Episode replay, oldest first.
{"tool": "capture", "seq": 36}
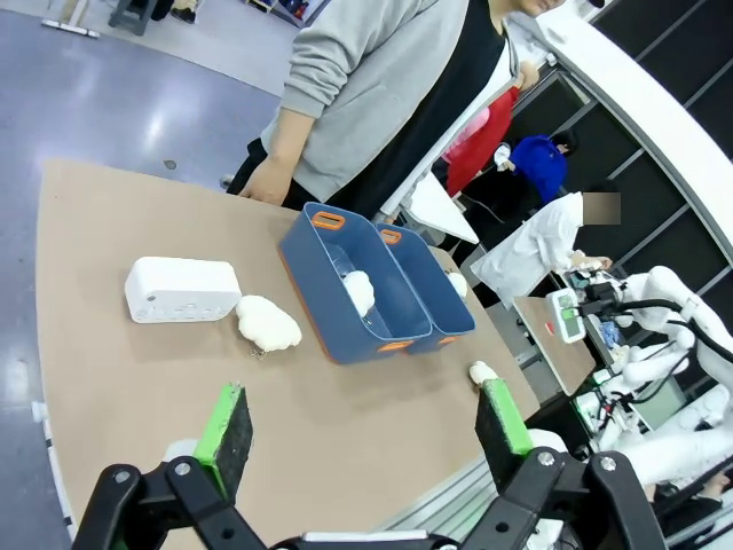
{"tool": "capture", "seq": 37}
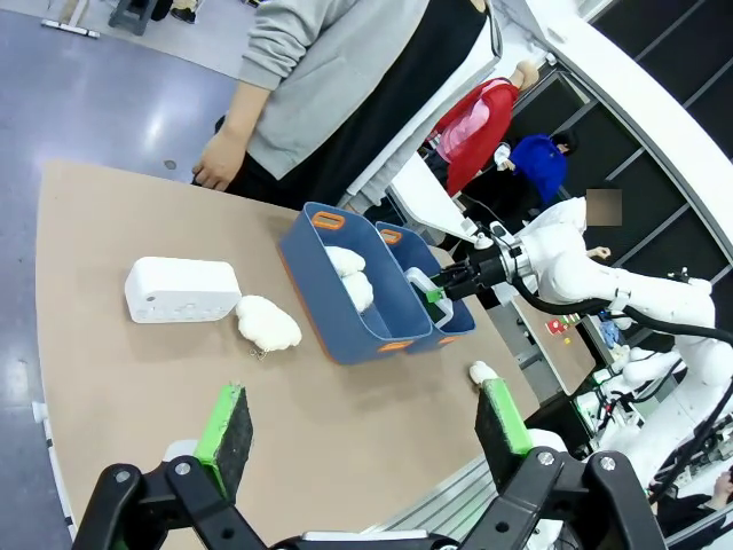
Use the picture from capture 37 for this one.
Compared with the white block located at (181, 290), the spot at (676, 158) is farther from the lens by 3.1m.
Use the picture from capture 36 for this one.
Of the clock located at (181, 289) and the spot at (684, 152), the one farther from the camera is the spot at (684, 152).
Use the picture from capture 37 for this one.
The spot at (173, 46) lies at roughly 2.5m from the camera.
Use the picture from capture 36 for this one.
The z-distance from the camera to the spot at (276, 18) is 4.8m.
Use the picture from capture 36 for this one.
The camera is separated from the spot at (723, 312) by 3.2m.
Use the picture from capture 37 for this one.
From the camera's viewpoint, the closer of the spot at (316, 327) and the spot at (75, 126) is the spot at (316, 327).
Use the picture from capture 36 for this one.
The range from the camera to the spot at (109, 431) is 0.3m.
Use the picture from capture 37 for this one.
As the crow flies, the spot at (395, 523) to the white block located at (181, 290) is 0.4m.
